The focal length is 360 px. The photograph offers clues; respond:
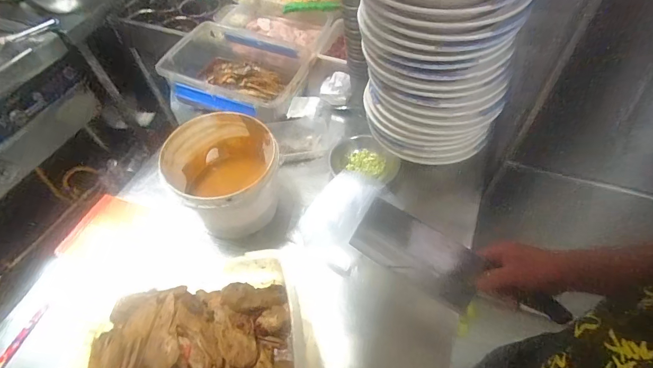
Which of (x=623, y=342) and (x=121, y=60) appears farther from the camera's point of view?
(x=121, y=60)

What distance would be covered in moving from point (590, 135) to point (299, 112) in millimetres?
658

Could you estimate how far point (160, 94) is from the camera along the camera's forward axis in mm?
1675

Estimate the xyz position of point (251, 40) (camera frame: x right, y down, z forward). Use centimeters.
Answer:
(-20.7, -40.1, 102.2)

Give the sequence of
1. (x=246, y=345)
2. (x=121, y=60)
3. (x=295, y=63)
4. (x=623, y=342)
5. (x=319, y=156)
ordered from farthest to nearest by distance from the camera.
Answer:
(x=121, y=60) > (x=295, y=63) > (x=319, y=156) > (x=246, y=345) > (x=623, y=342)

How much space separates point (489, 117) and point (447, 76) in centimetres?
15.8

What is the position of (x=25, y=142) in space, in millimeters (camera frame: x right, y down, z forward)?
(-1074, -148, 1325)

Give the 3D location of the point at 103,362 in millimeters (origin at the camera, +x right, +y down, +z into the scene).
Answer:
(-337, 271, 549)

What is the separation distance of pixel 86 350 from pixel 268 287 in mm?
301

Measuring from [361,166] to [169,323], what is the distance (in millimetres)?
525

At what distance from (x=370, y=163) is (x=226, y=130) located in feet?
1.129

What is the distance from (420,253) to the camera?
0.548 meters

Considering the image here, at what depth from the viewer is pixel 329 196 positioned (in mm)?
812

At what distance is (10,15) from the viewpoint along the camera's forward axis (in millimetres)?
1371

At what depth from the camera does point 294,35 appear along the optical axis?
1144 mm

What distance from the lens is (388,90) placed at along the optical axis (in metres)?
0.705

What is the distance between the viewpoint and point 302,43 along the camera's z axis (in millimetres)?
1134

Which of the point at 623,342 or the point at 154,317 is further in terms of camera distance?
the point at 154,317

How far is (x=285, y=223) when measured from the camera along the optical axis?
0.839 meters

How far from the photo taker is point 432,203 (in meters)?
0.890

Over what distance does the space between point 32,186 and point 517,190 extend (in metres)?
1.764

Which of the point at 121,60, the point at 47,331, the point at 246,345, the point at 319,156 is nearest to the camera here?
the point at 246,345

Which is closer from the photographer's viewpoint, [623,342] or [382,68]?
[623,342]
